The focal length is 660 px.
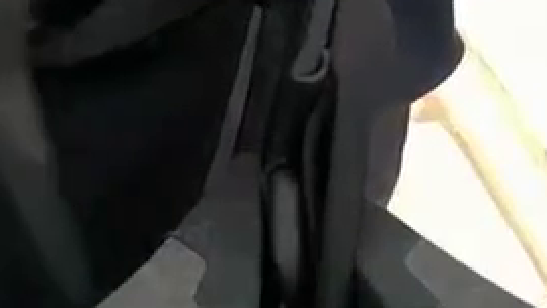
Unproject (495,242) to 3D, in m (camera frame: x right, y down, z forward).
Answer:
(0.117, 0.045, 0.367)

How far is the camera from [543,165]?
40.9 centimetres

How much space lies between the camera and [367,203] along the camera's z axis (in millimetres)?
87

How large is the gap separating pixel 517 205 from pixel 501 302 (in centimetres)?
34.0

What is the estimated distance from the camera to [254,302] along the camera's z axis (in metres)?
0.063

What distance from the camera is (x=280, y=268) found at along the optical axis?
8.2 cm

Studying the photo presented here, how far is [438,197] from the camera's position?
14.72 inches

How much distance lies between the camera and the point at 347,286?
0.072 metres

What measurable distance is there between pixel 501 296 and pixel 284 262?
0.026 m

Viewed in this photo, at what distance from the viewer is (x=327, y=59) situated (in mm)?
99

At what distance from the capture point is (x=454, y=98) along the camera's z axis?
422 mm

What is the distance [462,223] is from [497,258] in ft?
0.078

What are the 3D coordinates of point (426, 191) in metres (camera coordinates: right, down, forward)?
(0.083, 0.019, 0.375)

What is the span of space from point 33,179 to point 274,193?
0.245 ft

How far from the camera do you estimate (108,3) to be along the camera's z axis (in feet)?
0.621

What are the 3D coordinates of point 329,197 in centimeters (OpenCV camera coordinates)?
(0.7, 0.5, 8.4)
